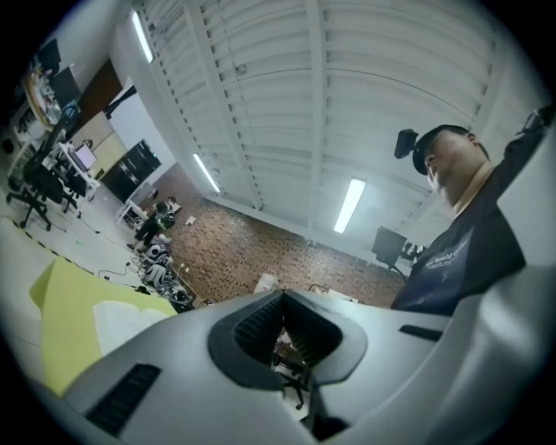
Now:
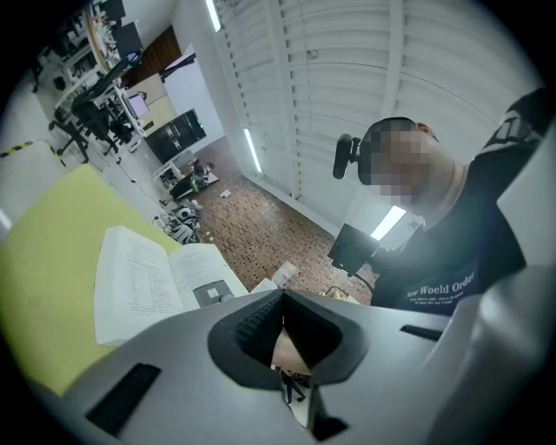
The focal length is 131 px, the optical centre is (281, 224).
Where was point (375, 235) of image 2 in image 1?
[338, 227]
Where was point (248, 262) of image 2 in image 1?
[228, 283]
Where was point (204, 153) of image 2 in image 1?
[162, 182]
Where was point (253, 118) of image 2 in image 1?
[200, 141]
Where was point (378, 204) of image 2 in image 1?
[333, 199]
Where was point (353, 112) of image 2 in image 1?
[289, 119]
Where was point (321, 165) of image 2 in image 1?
[275, 174]
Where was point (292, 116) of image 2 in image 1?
[235, 134]
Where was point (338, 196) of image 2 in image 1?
[297, 199]
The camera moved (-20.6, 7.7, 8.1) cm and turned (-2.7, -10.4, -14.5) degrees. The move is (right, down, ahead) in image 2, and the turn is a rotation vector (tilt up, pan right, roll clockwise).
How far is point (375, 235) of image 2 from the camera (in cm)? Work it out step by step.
Match in image 1: (338, 227)
Lens distortion: too large to triangulate
Estimated depth: about 186.0 cm
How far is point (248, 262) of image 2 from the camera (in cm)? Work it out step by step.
Match in image 1: (228, 283)
Lens distortion: too large to triangulate
Estimated depth: about 273.9 cm
